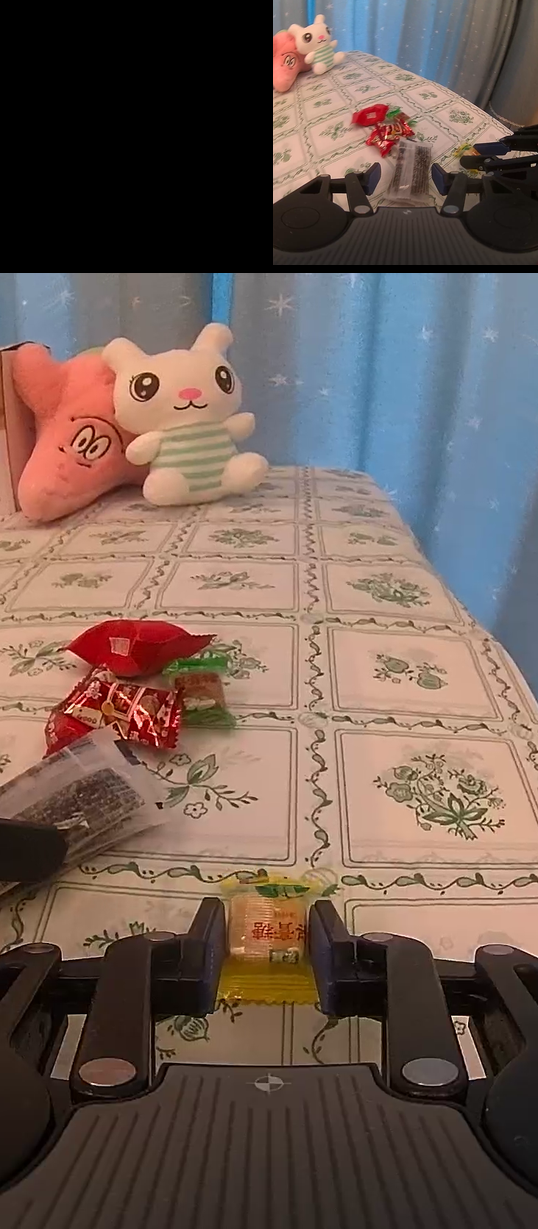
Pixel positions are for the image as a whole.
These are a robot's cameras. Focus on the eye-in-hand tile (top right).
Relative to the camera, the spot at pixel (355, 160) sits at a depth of 18.8 centimeters.
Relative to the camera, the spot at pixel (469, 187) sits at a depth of 8.6 centimeters.
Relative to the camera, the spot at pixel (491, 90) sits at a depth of 103.0 centimeters.
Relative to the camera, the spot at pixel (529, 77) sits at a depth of 68.3 centimeters.
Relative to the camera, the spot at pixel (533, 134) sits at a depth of 14.2 centimeters.
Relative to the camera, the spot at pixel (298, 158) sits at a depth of 17.6 centimeters.
